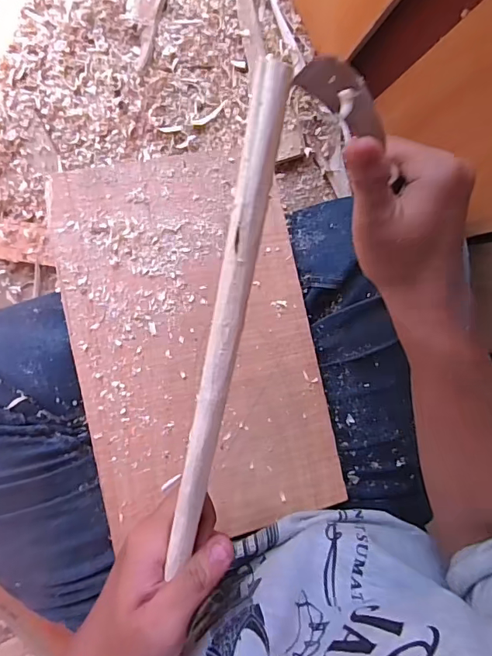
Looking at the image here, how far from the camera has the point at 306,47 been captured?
54.7 cm

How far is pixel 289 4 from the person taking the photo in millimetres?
548

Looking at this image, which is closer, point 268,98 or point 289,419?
point 268,98

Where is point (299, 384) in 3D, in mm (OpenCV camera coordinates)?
(48, 50, 410)

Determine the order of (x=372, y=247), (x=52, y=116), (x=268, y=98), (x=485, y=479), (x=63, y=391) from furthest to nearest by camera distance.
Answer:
(x=52, y=116)
(x=63, y=391)
(x=485, y=479)
(x=372, y=247)
(x=268, y=98)

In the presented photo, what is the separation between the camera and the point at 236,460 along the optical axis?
39.3cm

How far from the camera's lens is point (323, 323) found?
1.381 ft

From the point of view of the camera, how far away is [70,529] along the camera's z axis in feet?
1.27

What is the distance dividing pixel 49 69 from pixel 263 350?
0.42m

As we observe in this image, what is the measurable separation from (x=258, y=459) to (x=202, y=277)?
0.16 metres

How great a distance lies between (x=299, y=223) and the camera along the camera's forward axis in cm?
44.4

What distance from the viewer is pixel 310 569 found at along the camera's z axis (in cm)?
32.8

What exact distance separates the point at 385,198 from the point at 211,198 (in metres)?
0.19

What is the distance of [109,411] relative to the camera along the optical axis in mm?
373

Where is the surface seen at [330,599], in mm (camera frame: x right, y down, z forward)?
(60, 191, 325)

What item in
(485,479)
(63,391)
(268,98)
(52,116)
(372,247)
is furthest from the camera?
(52,116)

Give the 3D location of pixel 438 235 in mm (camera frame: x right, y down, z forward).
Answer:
(109, -53, 261)

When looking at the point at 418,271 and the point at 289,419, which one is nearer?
the point at 418,271

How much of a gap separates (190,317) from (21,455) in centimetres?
17.0

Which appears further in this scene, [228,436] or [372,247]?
[228,436]

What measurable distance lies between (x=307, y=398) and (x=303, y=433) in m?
0.03

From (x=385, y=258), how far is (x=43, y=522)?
33.5 centimetres

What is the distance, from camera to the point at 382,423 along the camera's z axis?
427 mm
